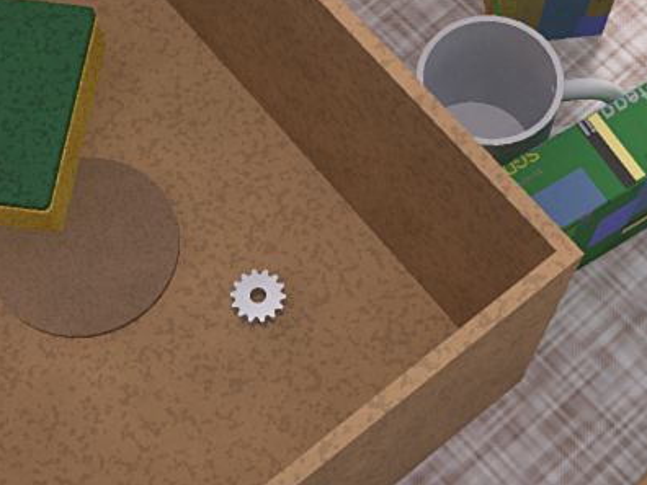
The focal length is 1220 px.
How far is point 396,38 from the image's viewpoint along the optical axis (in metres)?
0.656

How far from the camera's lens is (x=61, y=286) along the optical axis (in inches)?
23.64

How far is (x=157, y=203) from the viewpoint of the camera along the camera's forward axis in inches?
24.25

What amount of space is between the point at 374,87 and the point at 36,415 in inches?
9.32

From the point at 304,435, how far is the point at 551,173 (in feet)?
0.554

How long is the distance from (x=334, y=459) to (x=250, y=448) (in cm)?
17.0

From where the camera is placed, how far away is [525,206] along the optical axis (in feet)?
1.424

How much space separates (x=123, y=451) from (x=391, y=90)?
226 millimetres

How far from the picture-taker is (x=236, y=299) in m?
0.589

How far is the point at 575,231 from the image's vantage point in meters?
0.533

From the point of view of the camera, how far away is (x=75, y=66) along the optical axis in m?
0.606

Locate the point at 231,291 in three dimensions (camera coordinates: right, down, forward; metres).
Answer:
(-0.046, 0.024, 0.602)

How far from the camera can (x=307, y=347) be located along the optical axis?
0.590 meters

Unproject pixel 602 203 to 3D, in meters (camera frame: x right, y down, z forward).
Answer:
(0.120, -0.017, 0.521)
